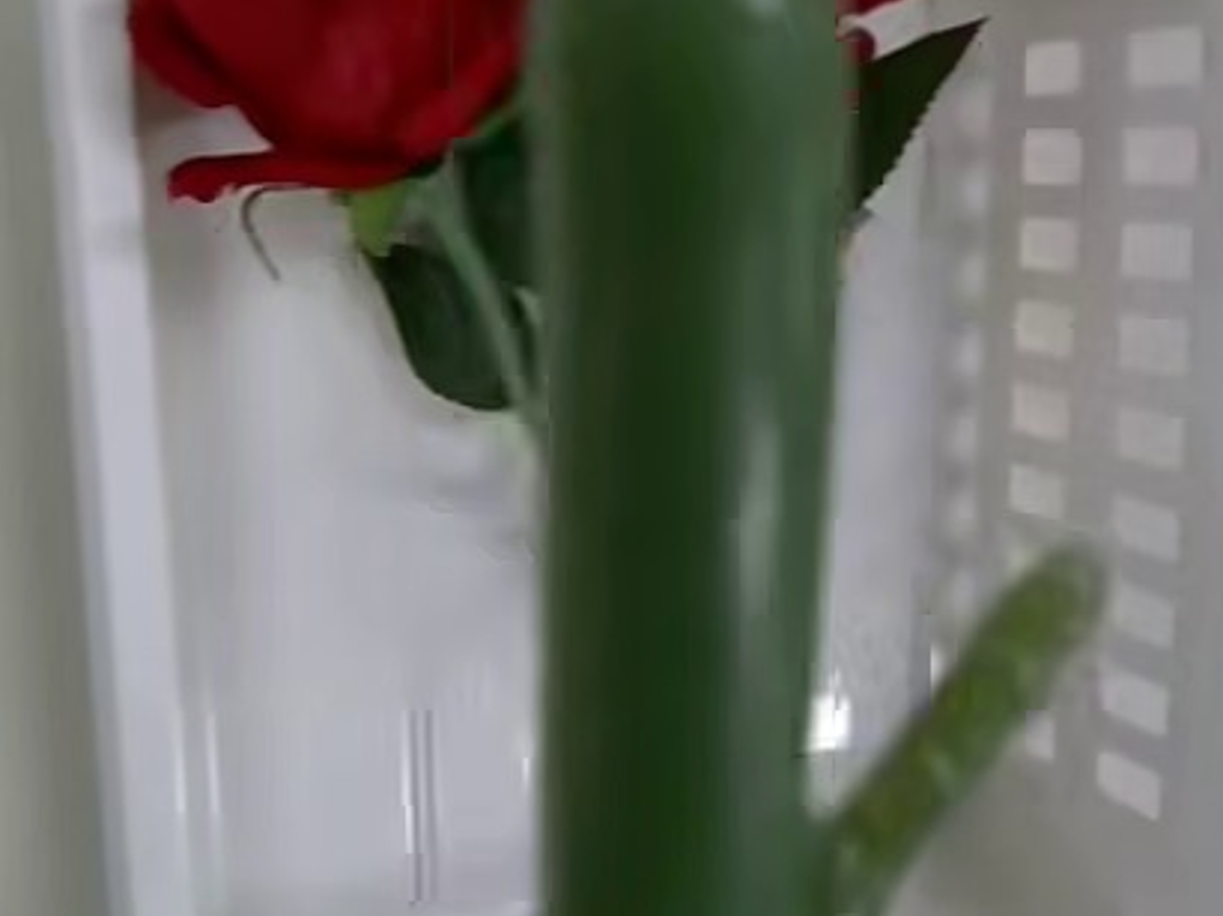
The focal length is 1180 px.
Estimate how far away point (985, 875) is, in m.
0.37
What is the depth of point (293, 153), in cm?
22.8
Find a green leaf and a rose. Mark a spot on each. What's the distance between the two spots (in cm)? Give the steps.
Green leaf: at (893, 99), depth ~ 27.3 cm
Rose: at (350, 13), depth ~ 21.2 cm
Difference in the image plane ~ 11.0 cm
Depth difference = 27.3 - 21.2 = 6.1 cm
Straight-line distance = sqrt(difference in the image plane**2 + depth difference**2) = sqrt(11.0**2 + 6.1**2) = 12.6 cm
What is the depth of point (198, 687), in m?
0.28
